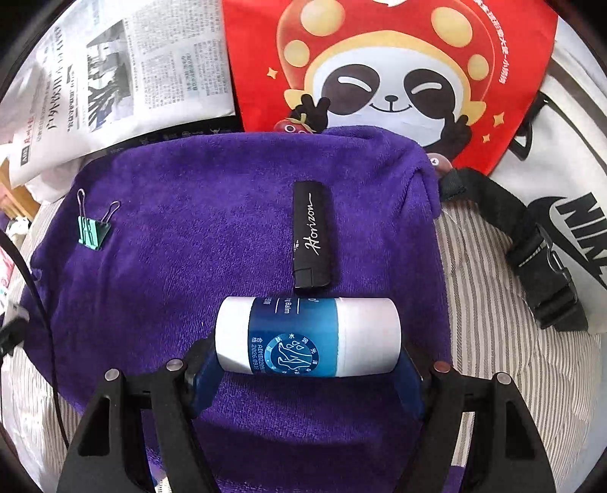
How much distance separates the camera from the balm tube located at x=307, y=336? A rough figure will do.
8 cm

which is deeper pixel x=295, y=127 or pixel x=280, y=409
Pixel x=295, y=127

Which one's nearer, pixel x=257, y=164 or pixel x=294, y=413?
Pixel x=294, y=413

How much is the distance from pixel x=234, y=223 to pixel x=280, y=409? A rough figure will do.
12 cm

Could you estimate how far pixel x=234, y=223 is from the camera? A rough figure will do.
15 cm

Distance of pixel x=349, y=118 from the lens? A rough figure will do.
14 cm

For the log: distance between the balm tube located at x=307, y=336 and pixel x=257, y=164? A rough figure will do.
13 cm

